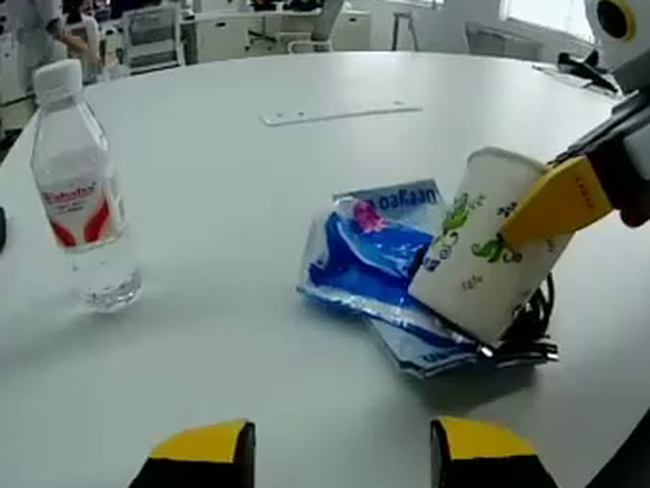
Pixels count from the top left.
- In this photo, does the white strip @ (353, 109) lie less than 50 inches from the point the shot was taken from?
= yes
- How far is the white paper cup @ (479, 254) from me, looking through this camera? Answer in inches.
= 6.5
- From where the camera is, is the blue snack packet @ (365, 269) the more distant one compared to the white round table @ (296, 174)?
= no
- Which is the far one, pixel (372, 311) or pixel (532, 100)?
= pixel (532, 100)
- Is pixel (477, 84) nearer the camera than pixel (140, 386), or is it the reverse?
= pixel (140, 386)
